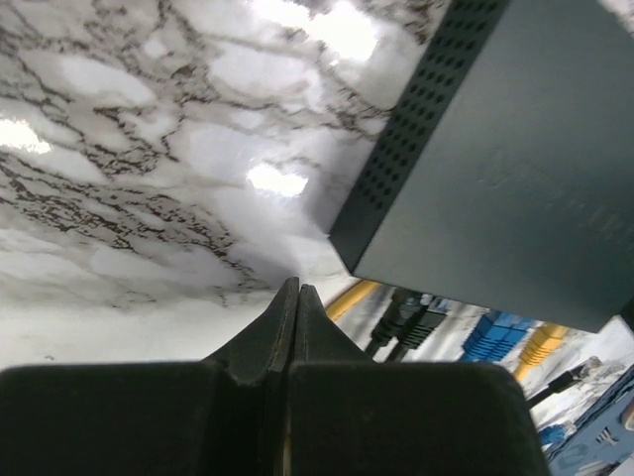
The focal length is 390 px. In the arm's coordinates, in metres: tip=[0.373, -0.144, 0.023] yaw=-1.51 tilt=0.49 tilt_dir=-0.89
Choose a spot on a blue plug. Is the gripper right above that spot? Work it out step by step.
Blue plug: at (495, 337)
Spot straight below the gripper: (297, 282)
Error right in the image ~ 0.090 m
Error up in the image ~ -0.046 m
Image right, in the arm's axes = (cos(yaw), sin(yaw)) = (cos(-1.51), sin(-1.51)) = (0.061, -0.998)
Image up, in the arm's axes = (-sin(yaw), cos(yaw)) = (0.998, 0.061)
Move = error right * image right + error up * image up = 0.090 * (0.061, -0.998) + (-0.046) * (0.998, 0.061) = (-0.040, -0.093) m
Goal = tip + move = (0.373, -0.144) + (-0.040, -0.093) = (0.333, -0.237) m
Length of the move = sqrt((-0.040)**2 + (-0.093)**2) = 0.101 m
Lined up (within 0.02 m)? 0.101 >= 0.02, so no
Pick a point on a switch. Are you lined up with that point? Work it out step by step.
Switch: at (505, 169)
Spot straight below the gripper: (297, 282)
Error right in the image ~ 0.061 m
Error up in the image ~ 0.049 m
Image right, in the arm's axes = (cos(yaw), sin(yaw)) = (cos(-1.51), sin(-1.51)) = (0.061, -0.998)
Image up, in the arm's axes = (-sin(yaw), cos(yaw)) = (0.998, 0.061)
Move = error right * image right + error up * image up = 0.061 * (0.061, -0.998) + 0.049 * (0.998, 0.061) = (0.053, -0.058) m
Goal = tip + move = (0.373, -0.144) + (0.053, -0.058) = (0.426, -0.202) m
Length of the move = sqrt(0.053**2 + (-0.058)**2) = 0.079 m
Lined up (within 0.02 m)? 0.079 >= 0.02, so no
